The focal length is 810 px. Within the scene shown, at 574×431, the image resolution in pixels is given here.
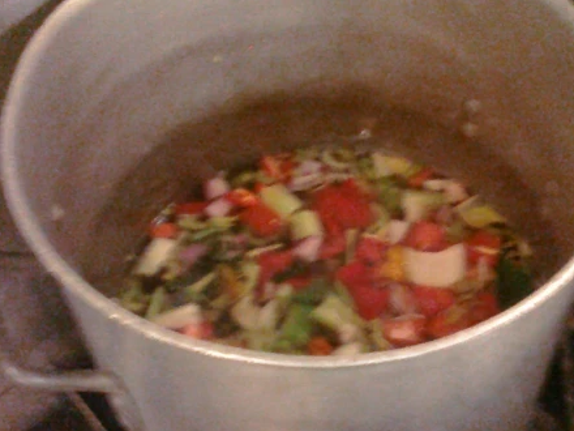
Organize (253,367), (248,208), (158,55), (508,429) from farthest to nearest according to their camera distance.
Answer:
(248,208) > (158,55) > (508,429) > (253,367)

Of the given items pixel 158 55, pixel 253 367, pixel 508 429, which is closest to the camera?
pixel 253 367

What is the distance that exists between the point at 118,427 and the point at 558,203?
0.46 metres

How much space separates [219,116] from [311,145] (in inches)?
4.6

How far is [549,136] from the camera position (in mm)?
654

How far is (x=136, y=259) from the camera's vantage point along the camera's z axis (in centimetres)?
79

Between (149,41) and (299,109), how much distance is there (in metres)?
0.19

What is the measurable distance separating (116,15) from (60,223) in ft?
0.53

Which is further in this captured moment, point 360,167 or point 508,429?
point 360,167

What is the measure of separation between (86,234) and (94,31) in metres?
0.17

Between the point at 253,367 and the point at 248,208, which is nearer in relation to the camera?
the point at 253,367

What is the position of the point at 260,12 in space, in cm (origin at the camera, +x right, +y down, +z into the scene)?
(-2, -17, 70)

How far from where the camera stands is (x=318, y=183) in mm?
831

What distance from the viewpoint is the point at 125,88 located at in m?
0.68

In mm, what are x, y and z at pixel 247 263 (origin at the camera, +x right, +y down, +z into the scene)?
(-37, 45, 772)

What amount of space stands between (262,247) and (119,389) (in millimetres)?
293

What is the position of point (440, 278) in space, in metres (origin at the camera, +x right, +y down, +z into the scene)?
(0.14, 0.06, 0.74)

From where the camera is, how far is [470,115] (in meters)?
0.76

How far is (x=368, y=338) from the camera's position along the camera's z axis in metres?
0.68

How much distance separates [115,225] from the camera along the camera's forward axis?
74 centimetres

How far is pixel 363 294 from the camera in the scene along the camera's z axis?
72 cm

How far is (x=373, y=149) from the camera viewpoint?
0.86m
